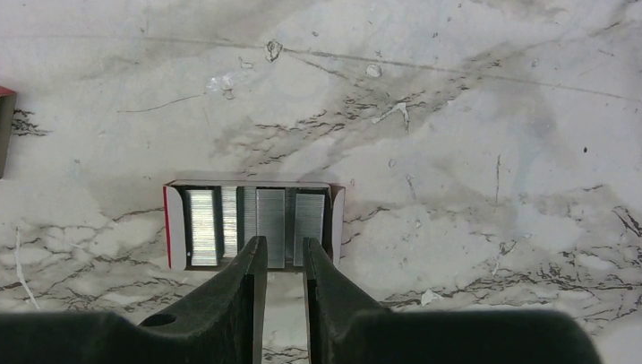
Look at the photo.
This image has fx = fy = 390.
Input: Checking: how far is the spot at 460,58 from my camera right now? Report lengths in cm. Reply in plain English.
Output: I'd say 16.2 cm.
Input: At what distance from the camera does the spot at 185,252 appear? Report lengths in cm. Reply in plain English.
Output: Its depth is about 16.5 cm.
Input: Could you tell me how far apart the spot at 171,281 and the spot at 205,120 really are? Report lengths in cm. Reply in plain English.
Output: Around 7.8 cm, point to point.
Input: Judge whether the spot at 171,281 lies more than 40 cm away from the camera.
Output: No
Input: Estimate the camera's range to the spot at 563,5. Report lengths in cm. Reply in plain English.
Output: Looks like 16.0 cm.
